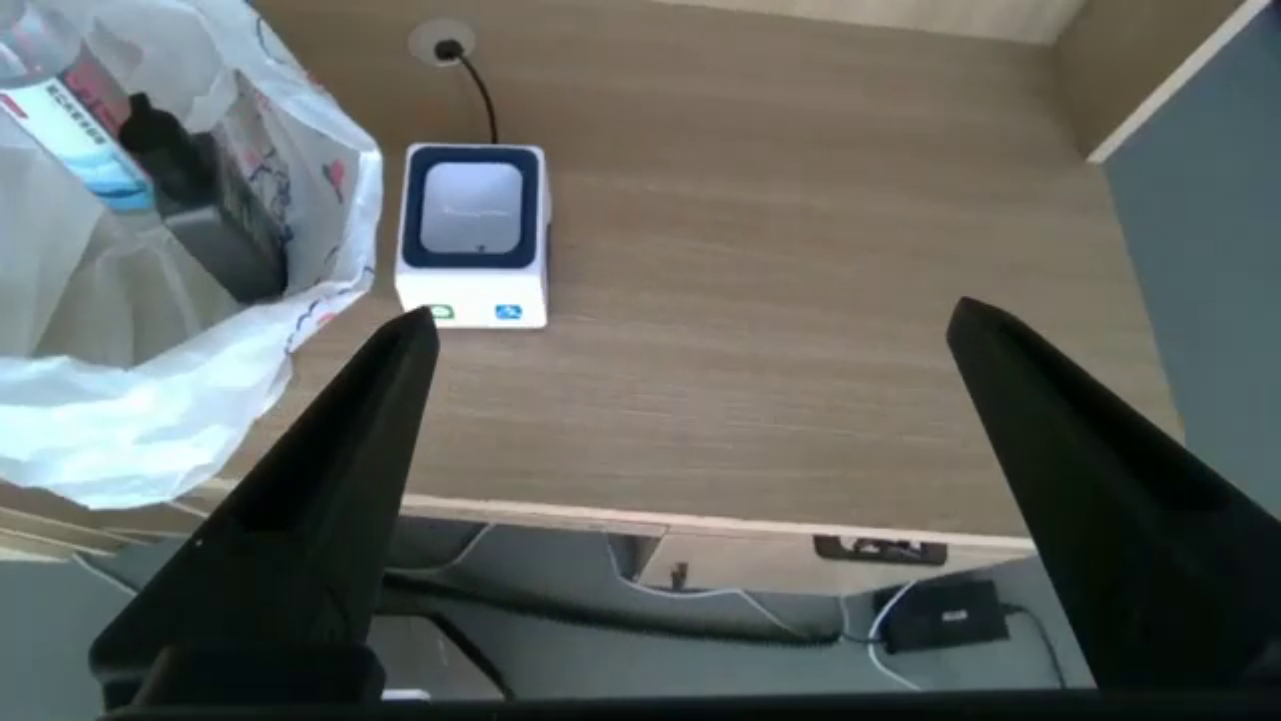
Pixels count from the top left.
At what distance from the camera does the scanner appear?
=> Approximately 0.433 meters.
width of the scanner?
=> roughly 0.097 meters
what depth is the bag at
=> That's 0.353 meters.
